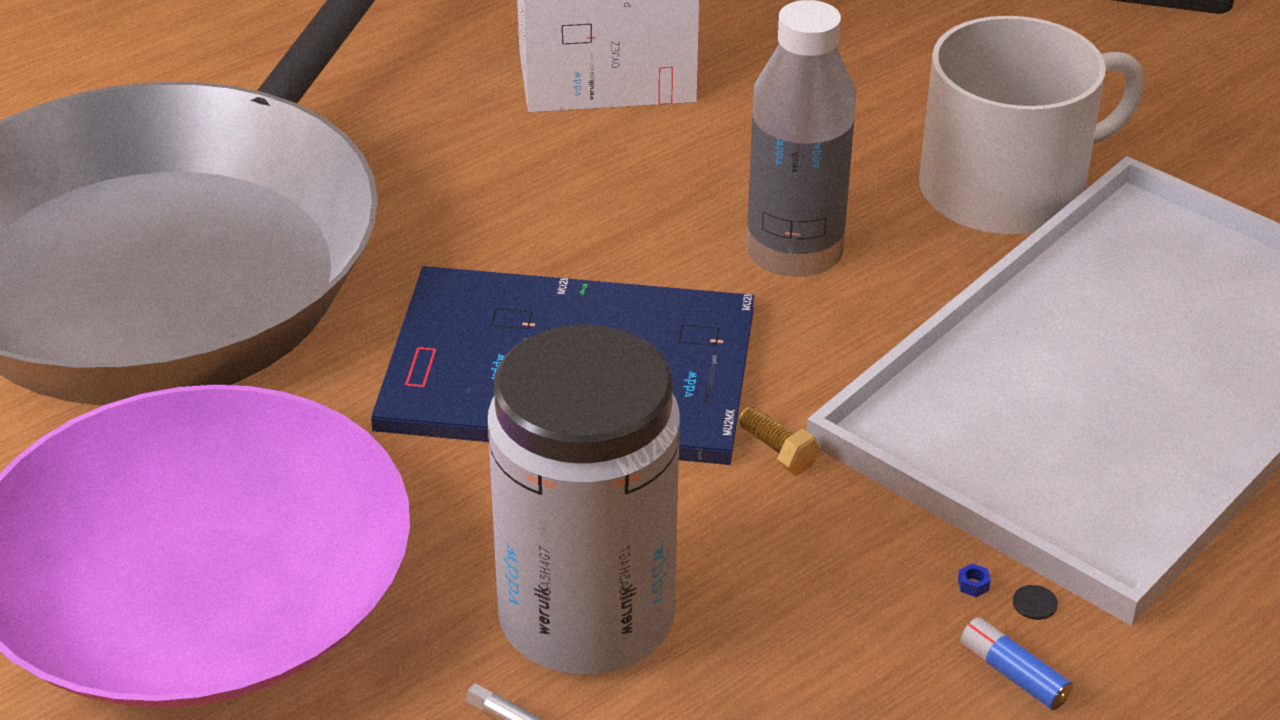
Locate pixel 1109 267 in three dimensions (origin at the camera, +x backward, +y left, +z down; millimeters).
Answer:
(-1136, -245, -48)

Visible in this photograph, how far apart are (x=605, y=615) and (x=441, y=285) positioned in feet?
0.898

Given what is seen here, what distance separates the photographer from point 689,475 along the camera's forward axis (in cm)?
101.9

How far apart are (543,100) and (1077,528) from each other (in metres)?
0.423

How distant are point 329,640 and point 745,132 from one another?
0.466 meters

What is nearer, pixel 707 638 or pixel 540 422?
pixel 540 422

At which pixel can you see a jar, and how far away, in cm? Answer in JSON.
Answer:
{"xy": [584, 497], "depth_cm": 85.0}

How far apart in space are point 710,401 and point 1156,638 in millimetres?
238

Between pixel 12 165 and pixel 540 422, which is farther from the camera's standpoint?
pixel 12 165

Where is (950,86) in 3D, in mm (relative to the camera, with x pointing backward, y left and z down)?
(-1127, -161, -142)

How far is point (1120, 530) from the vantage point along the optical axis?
3.242 feet

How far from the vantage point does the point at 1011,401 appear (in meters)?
1.055

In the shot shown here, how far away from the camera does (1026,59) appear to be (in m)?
1.191

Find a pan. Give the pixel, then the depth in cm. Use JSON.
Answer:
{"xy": [176, 228], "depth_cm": 115.5}

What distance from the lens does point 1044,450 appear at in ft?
3.375

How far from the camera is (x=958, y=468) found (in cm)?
101.9

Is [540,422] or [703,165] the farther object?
[703,165]

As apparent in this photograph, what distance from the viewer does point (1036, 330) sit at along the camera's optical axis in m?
1.096

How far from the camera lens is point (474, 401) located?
1.044 metres
